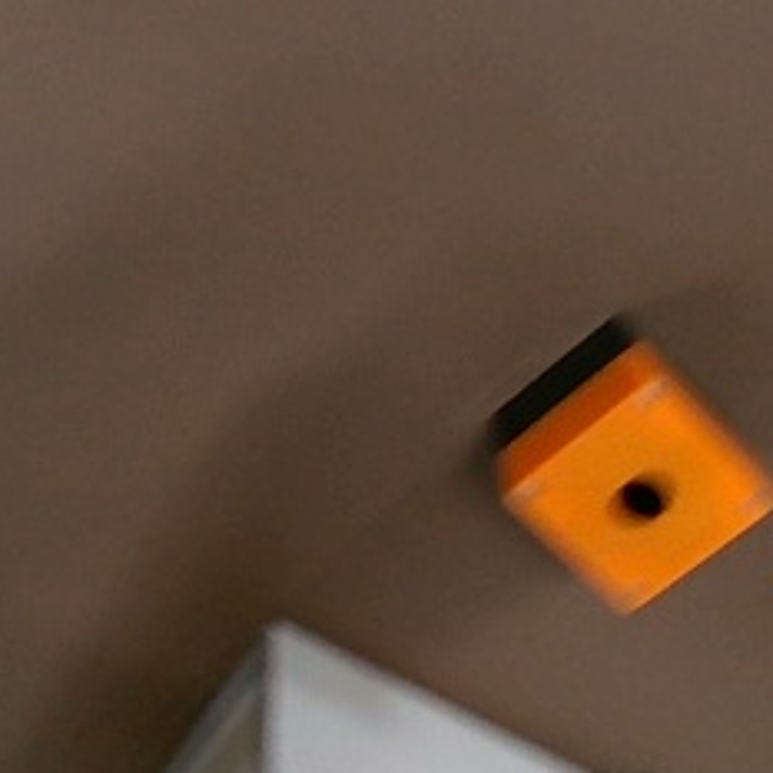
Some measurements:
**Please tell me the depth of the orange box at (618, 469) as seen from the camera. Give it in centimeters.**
49.5 cm

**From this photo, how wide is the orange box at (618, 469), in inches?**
3.8 in

